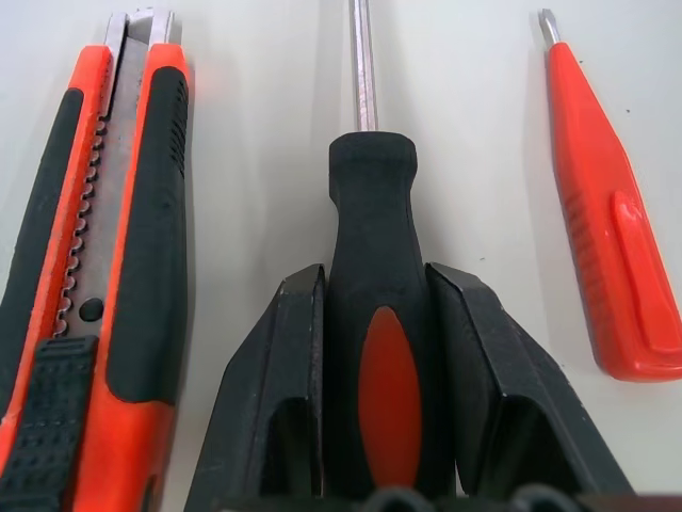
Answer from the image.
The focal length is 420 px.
Q1. the spot at [194, 72] further from lens than the spot at [125, 257]
Yes or no?
A1. yes

Q2. distance from camera to the orange-and-black utility knife at [106, 213]?
A2. approximately 10.3 cm

Q3. Work out how far the black-handled screwdriver at [369, 192] is from the camera's viewpoint.
A3. approximately 9.4 cm

Q4. distance from camera to the spot at [400, 378]?
A4. approximately 7.4 cm

